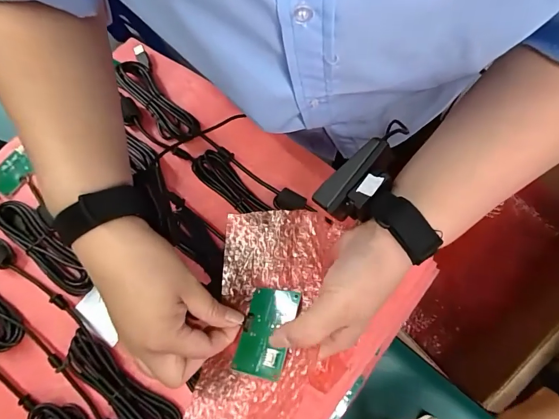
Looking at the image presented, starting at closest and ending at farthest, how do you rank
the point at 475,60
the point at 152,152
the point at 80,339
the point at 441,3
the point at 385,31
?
the point at 441,3 < the point at 385,31 < the point at 475,60 < the point at 80,339 < the point at 152,152

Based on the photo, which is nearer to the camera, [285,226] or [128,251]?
[128,251]

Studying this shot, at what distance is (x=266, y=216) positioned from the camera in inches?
13.26

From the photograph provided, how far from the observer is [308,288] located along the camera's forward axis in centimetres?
29.8

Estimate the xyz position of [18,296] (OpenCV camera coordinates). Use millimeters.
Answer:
(-277, 94, 404)

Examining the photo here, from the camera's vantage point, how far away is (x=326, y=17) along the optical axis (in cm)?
19.4

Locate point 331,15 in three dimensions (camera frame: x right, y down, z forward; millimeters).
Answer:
(28, -101, 192)

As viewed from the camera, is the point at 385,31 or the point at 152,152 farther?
the point at 152,152

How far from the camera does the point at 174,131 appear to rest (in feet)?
1.454

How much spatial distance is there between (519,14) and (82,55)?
30.8cm

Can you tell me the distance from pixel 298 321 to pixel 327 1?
0.190 metres

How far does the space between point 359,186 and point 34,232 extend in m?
0.359

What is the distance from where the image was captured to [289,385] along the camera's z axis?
0.260 meters

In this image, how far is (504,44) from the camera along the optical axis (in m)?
0.215

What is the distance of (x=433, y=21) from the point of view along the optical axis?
19.5 cm

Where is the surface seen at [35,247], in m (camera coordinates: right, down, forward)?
(-0.260, 0.041, 0.405)

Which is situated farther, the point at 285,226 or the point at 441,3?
the point at 285,226

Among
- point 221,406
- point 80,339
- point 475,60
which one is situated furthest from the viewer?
point 80,339

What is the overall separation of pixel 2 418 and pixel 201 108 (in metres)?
0.383

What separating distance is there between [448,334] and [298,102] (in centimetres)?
65.5

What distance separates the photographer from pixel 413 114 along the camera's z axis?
41.4 cm

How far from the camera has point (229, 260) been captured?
33.4cm

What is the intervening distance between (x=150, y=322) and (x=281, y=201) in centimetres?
18.7
